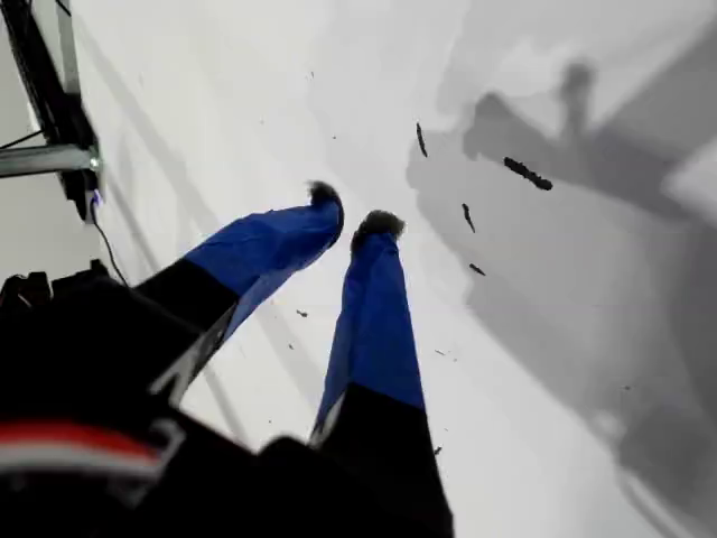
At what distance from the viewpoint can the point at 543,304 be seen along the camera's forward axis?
15.3 cm

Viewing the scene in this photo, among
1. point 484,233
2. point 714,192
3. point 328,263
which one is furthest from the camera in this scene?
point 328,263

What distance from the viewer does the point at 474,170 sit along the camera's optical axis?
15.8 centimetres

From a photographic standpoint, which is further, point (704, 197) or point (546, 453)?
point (546, 453)

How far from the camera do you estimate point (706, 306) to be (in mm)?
121

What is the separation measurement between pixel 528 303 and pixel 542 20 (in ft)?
0.240

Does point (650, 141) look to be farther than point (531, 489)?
No

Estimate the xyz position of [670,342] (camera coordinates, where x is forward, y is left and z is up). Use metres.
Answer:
(0.129, -0.073, -0.017)

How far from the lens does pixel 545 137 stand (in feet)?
0.456

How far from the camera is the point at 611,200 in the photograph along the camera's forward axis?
0.131m

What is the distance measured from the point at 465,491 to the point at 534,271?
9.4 centimetres

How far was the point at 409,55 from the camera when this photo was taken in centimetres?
16.4

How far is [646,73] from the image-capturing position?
117 mm

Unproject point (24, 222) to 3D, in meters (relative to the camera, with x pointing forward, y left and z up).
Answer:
(0.875, 0.522, 0.074)

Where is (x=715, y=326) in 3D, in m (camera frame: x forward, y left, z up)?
(0.120, -0.078, -0.013)

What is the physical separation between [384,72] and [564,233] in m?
0.076

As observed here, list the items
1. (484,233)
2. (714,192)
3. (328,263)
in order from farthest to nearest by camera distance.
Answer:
1. (328,263)
2. (484,233)
3. (714,192)

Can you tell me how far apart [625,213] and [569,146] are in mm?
21

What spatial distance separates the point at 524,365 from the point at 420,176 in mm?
66

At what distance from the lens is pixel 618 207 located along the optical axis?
13.0 centimetres

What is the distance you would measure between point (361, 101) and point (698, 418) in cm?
13.3

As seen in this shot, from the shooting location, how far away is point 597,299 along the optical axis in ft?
0.459
